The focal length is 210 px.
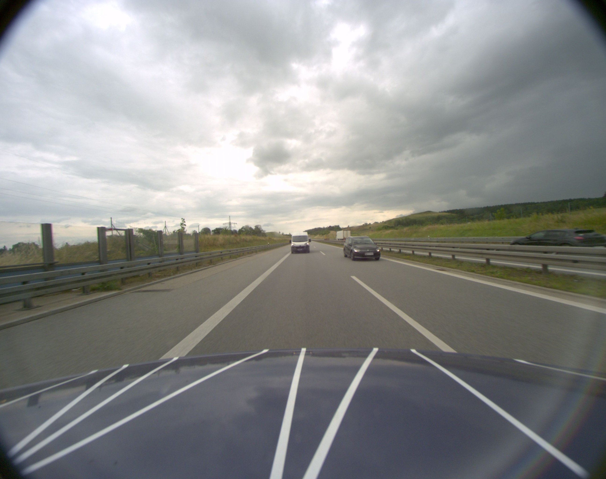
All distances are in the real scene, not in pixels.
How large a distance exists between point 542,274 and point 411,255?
9.05m

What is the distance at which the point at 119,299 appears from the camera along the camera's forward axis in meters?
6.56

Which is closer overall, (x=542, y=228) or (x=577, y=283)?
(x=577, y=283)

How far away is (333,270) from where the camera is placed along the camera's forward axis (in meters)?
11.1

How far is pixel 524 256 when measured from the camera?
7.38 metres

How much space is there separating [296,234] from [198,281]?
1605cm

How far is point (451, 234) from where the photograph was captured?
34.9 m

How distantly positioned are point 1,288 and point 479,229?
134ft

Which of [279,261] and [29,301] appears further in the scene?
[279,261]

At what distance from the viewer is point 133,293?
7.21 meters

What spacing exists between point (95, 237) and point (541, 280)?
1534cm

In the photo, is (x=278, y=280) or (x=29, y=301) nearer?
(x=29, y=301)

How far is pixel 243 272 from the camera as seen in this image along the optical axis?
445 inches

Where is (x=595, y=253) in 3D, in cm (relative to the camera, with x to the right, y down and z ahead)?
(740, 31, 541)

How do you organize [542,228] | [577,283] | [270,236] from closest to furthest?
1. [577,283]
2. [542,228]
3. [270,236]

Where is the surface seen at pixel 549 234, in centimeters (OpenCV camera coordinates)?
(2384, -71, 2068)

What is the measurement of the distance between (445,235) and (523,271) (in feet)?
106

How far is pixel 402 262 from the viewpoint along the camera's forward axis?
1364 centimetres

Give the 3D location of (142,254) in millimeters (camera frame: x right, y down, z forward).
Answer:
(-9585, 738, 12639)

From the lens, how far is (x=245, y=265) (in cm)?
1449

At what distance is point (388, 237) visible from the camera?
63072 mm

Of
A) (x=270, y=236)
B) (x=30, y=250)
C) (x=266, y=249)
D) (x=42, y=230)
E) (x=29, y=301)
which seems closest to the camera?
(x=29, y=301)

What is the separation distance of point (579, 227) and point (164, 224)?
35.7 m
